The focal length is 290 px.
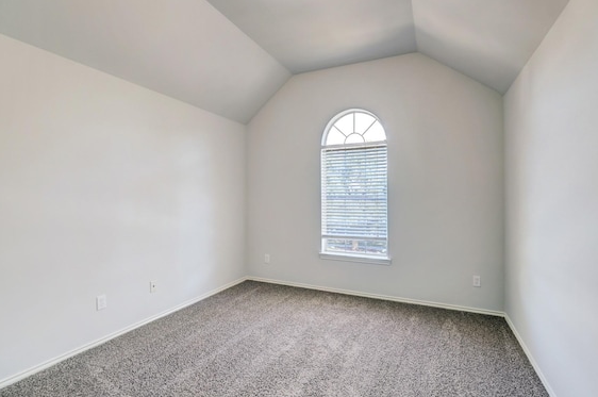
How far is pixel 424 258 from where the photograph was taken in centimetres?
334

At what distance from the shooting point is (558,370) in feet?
5.63

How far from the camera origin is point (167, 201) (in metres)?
3.30

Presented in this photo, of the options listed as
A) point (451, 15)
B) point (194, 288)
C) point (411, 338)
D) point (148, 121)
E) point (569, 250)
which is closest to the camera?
point (569, 250)

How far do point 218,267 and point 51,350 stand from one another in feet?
6.08

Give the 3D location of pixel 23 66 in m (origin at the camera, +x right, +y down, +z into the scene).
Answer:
(-1.98, -0.95, 2.17)

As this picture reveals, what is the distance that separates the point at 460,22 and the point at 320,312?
2996 mm

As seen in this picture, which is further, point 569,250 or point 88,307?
point 88,307

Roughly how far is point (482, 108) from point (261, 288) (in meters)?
3.44

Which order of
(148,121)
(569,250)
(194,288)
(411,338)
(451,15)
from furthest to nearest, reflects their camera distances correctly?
(194,288)
(148,121)
(411,338)
(451,15)
(569,250)

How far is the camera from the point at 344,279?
3791 millimetres

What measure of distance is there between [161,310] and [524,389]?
323 centimetres

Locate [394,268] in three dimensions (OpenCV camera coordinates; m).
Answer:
(1.15, 0.84, 3.50)

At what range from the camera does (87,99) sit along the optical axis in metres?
2.54

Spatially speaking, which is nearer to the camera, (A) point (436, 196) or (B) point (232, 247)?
(A) point (436, 196)

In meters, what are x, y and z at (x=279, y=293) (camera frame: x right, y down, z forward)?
(-0.25, 1.22, 3.85)

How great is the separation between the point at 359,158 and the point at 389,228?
3.18ft

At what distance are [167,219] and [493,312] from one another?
3630mm

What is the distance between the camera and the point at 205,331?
2830mm

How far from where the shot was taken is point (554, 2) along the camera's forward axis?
155 cm

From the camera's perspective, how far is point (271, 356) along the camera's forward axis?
2.39 metres

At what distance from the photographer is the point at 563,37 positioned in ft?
5.20

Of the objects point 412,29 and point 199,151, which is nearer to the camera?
point 412,29
